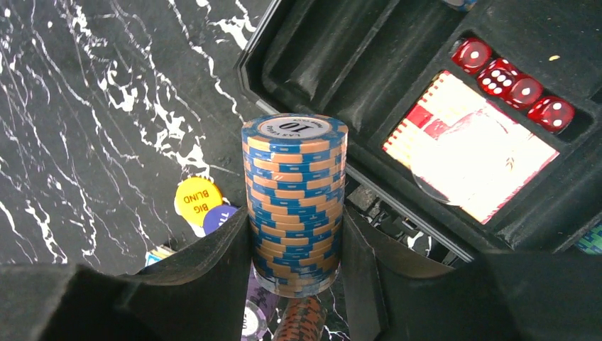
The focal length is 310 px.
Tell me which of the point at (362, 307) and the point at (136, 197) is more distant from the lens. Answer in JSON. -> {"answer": "point at (136, 197)"}
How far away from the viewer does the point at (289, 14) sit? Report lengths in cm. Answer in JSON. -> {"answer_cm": 20.5}
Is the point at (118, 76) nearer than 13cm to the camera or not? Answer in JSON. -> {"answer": false}
